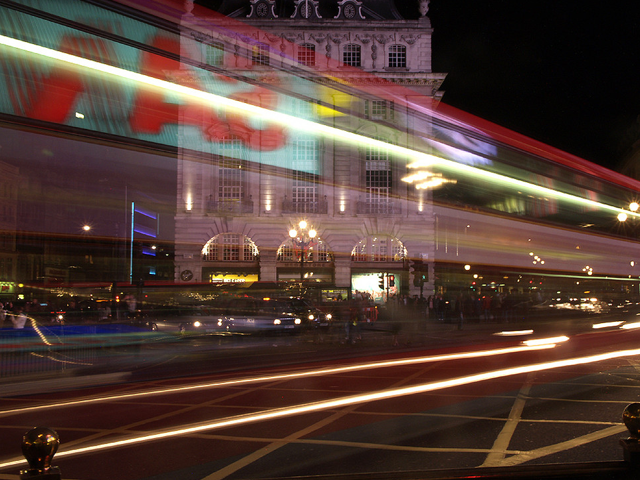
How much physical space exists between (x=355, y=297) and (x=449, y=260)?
9.79 meters

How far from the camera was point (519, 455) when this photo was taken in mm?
5622

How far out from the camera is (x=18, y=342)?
13.5 metres

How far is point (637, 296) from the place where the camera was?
27.8 meters

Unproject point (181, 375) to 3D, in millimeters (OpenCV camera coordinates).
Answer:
(-3049, 2969, 11963)

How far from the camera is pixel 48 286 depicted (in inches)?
1085

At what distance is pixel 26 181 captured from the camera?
161 feet

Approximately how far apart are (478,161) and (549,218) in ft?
12.4

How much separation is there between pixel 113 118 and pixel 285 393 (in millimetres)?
9495

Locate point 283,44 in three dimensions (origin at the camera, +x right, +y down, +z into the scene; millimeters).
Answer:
(-2744, -14646, 40975)

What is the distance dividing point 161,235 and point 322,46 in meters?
19.5

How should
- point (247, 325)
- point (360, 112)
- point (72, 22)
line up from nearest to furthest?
point (72, 22) < point (247, 325) < point (360, 112)

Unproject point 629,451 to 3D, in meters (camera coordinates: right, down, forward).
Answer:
(1.29, 0.88, 2.27)

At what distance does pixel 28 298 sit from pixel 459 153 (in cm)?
2338

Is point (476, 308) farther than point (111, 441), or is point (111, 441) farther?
point (476, 308)

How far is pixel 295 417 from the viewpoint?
24.7 feet

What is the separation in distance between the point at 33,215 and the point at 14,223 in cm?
829

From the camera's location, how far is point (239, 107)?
36.3ft

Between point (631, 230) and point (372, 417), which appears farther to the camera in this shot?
point (631, 230)

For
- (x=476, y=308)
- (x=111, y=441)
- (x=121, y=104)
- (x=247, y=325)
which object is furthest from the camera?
(x=476, y=308)

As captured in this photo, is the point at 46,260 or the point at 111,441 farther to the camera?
the point at 46,260

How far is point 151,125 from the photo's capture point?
1513cm

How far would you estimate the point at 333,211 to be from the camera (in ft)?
140
